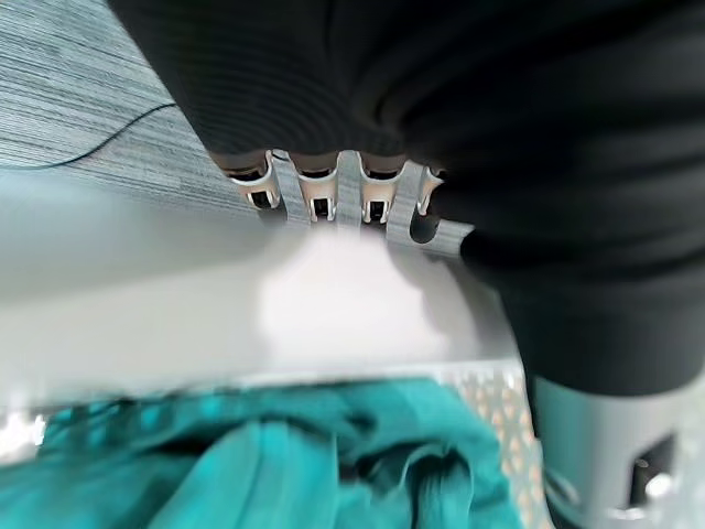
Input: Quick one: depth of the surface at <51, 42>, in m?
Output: That's 0.455 m.
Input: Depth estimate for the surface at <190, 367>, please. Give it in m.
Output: That's 0.086 m.
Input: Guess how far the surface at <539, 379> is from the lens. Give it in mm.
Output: Somewhere near 65 mm.
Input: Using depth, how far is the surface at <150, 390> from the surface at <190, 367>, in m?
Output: It's about 0.010 m.
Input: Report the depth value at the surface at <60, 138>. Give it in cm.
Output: About 44.8 cm from the camera.
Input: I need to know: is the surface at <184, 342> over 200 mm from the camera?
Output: no
